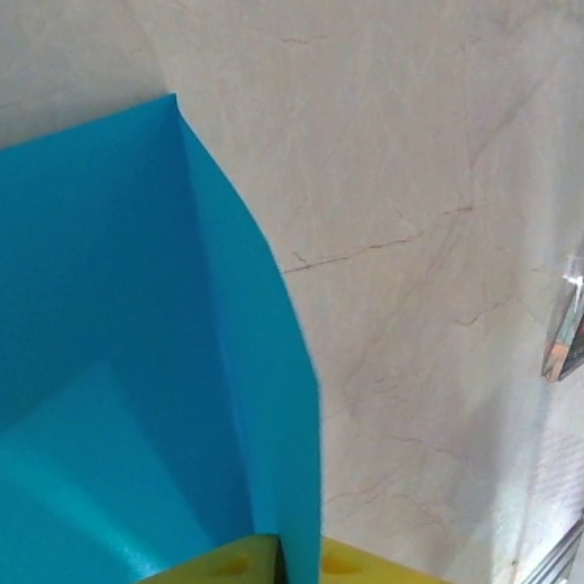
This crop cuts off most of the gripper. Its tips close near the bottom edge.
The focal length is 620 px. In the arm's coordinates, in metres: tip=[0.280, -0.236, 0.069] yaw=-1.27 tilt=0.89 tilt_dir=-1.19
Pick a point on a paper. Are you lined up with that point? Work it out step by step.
Paper: at (22, 411)
Where the gripper would land if lowered vertically: (93, 456)
Gap right in the image ≈ -0.012 m
Gap up in the image ≈ 0.015 m
Image right, in the arm's axes = (cos(yaw), sin(yaw)) = (cos(-1.27), sin(-1.27)) = (0.296, -0.955)
Image up, in the arm's axes = (-sin(yaw), cos(yaw)) = (0.955, 0.296)
Move = gap right × image right + gap up × image up = -0.012 × (0.296, -0.955) + 0.015 × (0.955, 0.296) = (0.011, 0.016) m
New position = tip + move = (0.280, -0.236) + (0.011, 0.016) = (0.291, -0.220) m
Length of the move = √(0.011² + 0.016²) = 0.019 m
Lined up (within 0.02 m)? 0.019 < 0.02, so yes
